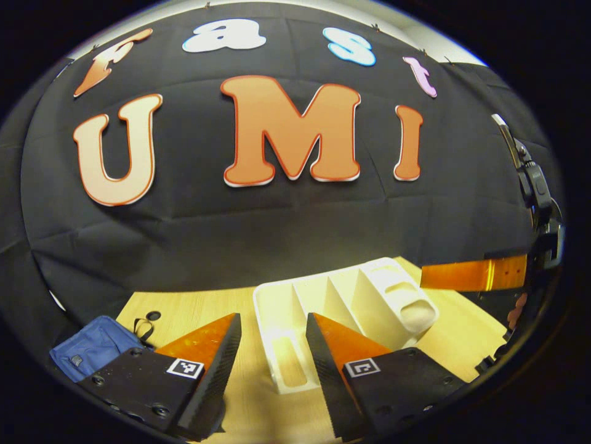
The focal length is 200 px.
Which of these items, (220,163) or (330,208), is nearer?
(220,163)

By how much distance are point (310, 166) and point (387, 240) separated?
1.378ft

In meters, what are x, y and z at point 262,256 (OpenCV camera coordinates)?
(-0.096, 0.117, 0.566)

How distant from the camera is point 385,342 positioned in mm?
299

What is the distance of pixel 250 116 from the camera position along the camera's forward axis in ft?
1.233

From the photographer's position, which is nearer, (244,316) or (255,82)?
(255,82)

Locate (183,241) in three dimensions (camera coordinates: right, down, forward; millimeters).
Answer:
(-308, 61, 481)

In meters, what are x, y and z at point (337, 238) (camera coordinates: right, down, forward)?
(0.129, 0.056, 0.597)

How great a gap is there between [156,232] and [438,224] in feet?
3.305

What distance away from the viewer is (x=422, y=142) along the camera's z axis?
48.4 cm

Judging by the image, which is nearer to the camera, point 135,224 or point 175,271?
point 135,224

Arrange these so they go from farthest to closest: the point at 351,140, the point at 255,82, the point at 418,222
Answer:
the point at 418,222
the point at 351,140
the point at 255,82

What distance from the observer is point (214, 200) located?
450mm

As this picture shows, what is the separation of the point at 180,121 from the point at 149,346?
0.644 m

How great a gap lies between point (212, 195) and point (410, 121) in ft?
2.012

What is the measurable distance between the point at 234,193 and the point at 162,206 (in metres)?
0.194

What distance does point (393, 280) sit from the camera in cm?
38.1

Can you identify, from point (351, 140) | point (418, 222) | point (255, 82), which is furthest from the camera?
point (418, 222)

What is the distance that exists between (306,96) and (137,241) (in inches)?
25.25

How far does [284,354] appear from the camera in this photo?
0.369m

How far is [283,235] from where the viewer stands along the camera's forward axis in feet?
1.793

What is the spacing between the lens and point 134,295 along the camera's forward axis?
0.506m

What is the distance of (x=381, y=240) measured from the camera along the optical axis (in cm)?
65.1
